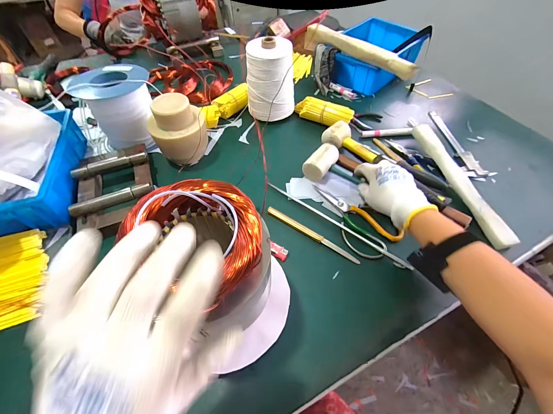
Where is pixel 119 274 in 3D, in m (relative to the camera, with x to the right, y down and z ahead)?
(-0.093, 0.040, 0.152)

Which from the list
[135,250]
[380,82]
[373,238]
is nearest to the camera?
[135,250]

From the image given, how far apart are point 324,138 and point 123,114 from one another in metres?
0.435

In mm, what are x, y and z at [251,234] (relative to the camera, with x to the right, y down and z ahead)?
(-24, 27, 249)

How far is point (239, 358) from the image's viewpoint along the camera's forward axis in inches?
13.06

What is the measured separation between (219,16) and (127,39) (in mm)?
1822

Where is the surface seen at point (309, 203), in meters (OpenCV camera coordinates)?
(0.065, -0.006, 0.501)

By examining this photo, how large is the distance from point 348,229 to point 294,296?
0.153 meters

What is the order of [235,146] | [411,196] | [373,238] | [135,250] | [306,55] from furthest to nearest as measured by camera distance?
[306,55] > [235,146] > [373,238] > [411,196] > [135,250]

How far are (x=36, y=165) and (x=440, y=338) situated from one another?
4.733 feet

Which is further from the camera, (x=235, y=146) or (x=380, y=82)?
(x=380, y=82)

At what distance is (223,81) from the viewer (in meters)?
0.754

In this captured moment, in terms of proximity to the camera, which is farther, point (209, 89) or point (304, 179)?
point (209, 89)

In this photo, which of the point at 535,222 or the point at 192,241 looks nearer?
the point at 192,241

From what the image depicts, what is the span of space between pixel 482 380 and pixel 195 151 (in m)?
1.281

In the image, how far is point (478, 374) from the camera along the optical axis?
969 mm

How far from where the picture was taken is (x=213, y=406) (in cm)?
32.0

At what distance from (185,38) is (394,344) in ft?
3.051

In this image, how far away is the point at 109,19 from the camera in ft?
2.682

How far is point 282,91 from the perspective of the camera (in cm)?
60.6

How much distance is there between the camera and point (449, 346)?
1.065 meters

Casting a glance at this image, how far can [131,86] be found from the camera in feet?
1.725

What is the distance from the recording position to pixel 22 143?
1.403 ft
